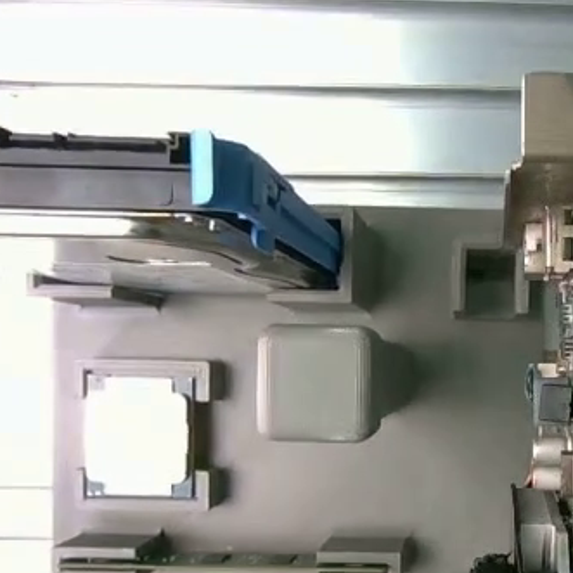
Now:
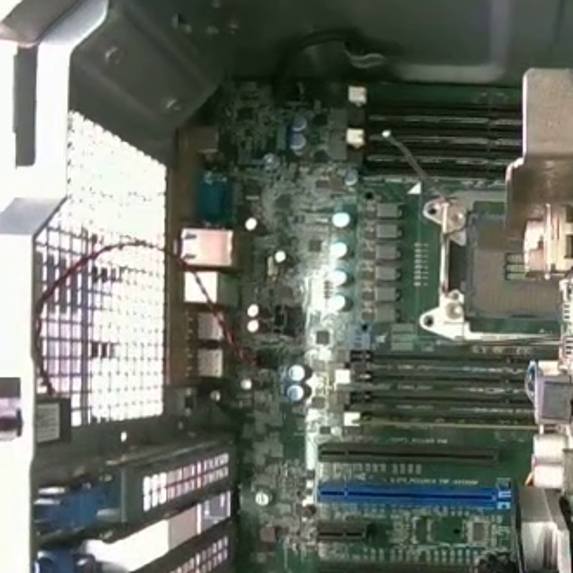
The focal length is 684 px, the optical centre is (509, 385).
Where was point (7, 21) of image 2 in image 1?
out of view
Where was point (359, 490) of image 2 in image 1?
out of view
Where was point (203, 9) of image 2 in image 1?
out of view
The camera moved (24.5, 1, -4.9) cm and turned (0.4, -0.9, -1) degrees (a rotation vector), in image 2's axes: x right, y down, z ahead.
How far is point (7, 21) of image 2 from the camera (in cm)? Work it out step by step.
In image 1: out of view, so can't triangulate
Depth by eye ≈ 19.8 cm
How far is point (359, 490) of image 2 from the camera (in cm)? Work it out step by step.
In image 1: out of view, so can't triangulate
Depth by eye ≈ 33.9 cm
